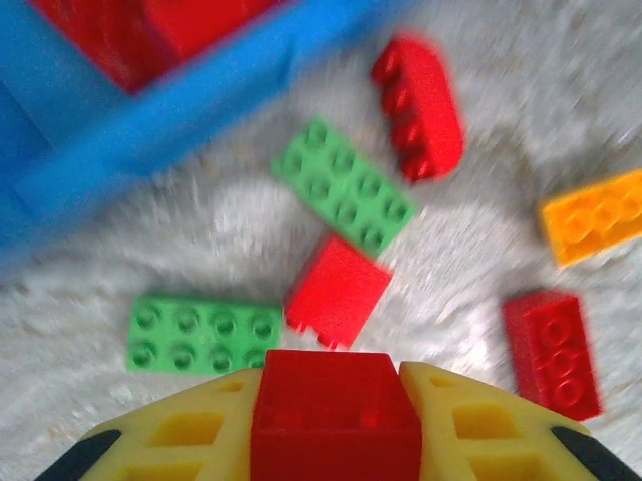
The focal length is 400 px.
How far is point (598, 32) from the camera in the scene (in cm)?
21.1

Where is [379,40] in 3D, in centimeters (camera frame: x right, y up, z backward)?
(2.7, 9.9, -19.3)

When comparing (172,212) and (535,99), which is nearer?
(172,212)

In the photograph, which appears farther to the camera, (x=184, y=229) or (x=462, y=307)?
(x=462, y=307)

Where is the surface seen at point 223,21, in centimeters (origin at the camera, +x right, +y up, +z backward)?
(-3.5, 7.5, -13.4)

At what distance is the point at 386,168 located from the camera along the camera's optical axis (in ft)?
0.65

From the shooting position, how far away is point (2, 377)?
0.576 feet

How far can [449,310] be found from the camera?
206 mm

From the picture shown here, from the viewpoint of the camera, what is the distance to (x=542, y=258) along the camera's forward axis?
0.21 m

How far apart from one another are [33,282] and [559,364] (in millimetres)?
253

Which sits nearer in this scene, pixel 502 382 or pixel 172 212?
pixel 172 212

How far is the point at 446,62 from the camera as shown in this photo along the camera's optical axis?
7.84 inches

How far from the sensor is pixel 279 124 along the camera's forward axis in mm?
188

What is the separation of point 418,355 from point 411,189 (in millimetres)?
86

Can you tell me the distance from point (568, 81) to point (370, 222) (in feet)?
0.46

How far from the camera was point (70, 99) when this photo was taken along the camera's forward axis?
0.556ft

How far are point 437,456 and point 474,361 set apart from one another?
16.9cm
